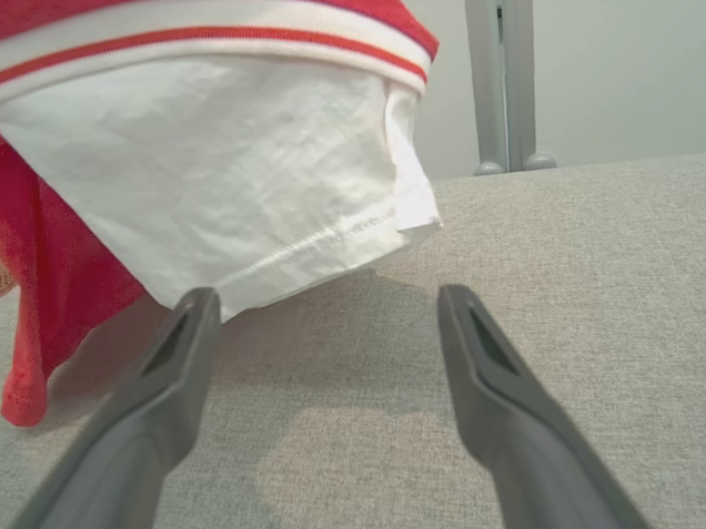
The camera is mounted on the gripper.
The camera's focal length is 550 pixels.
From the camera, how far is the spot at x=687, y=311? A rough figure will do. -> 26 cm.
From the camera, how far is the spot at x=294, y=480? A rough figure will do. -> 22 cm.
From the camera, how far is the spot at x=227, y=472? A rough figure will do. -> 23 cm.
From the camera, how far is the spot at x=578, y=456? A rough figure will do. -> 7 cm.
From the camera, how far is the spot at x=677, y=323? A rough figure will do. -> 25 cm.
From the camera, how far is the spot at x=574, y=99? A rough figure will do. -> 69 cm.
